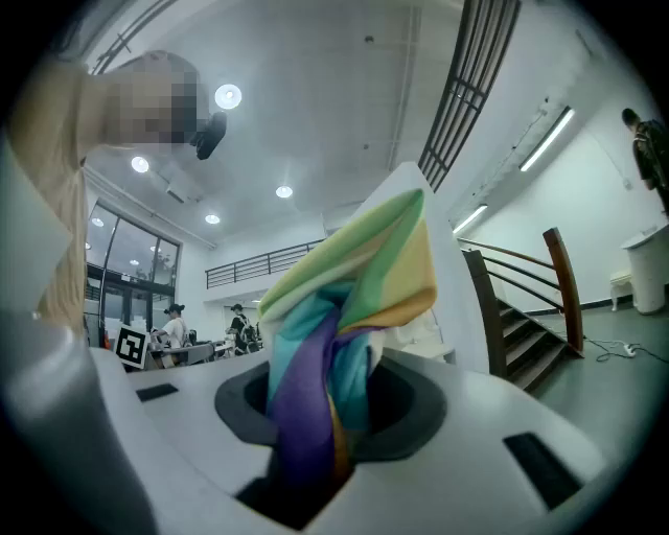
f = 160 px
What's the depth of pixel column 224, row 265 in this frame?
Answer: 6241 millimetres
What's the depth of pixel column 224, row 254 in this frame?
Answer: 6584 millimetres
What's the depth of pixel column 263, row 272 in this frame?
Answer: 5863 millimetres
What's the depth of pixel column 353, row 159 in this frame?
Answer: 5132 millimetres
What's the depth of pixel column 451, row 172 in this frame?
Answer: 2140 millimetres
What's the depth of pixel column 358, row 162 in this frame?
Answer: 5273 millimetres
